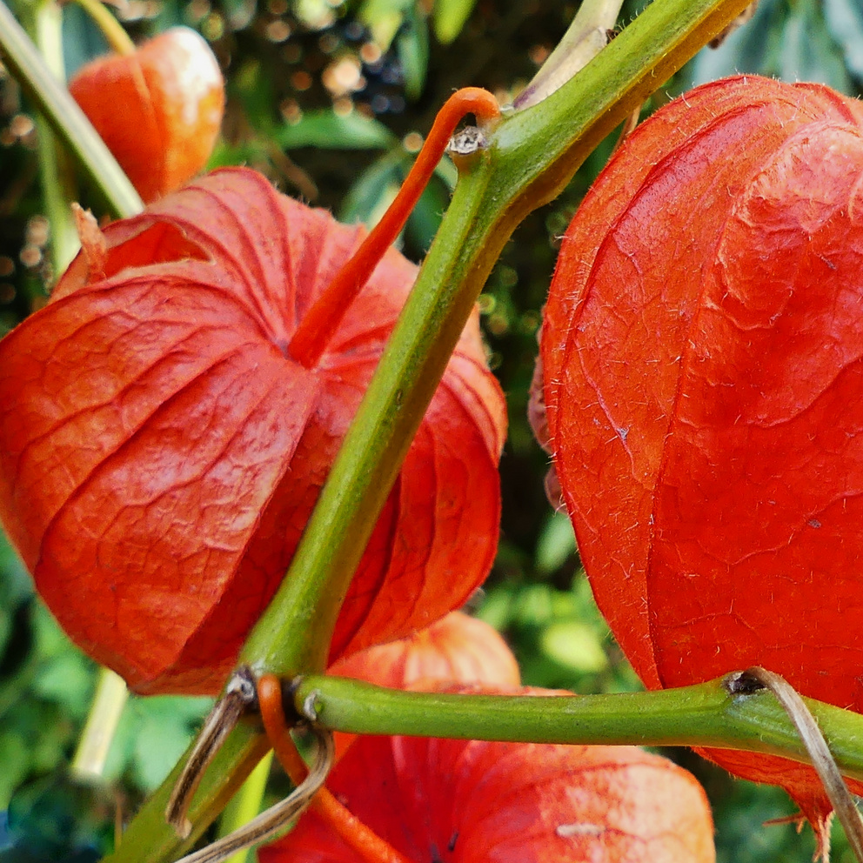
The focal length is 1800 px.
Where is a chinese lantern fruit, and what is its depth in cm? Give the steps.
Pixel: (435, 658)
Edge pixels: (328, 670), (511, 653)
Span in the image = √((511 − 328)² + (670 − 653)²) = 184 px
Actual span ≈ 2.5 cm
Depth = focal length × actual span ÷ span in the image = 1800 × 2.5 ÷ 184 = 24.5 cm
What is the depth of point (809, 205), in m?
0.164
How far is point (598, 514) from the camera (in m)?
0.171
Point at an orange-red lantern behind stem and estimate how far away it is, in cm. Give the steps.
Pixel: (498, 780)
Edge pixels: (344, 754), (711, 820)
Span in the image = √((711 − 344)² + (820 − 754)²) = 373 px
Actual span ≈ 4.2 cm
Depth = focal length × actual span ÷ span in the image = 1800 × 4.2 ÷ 373 = 20.3 cm
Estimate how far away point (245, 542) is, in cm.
18.3
